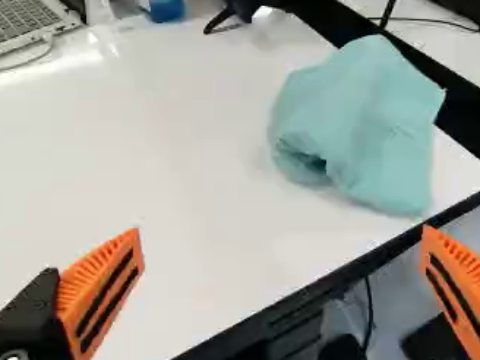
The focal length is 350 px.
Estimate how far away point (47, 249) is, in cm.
30.1
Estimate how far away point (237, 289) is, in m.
0.279
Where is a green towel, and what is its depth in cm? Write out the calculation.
Pixel: (351, 125)
Opposite edges: (282, 90), (430, 139)
Apparent size = √((430 - 282)² + (139 - 90)²) = 156 px
Actual size ≈ 17.4 cm
Distance = focal length × actual size / apparent size = 350 × 17.4 / 156 = 39.0 cm
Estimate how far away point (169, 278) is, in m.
0.284
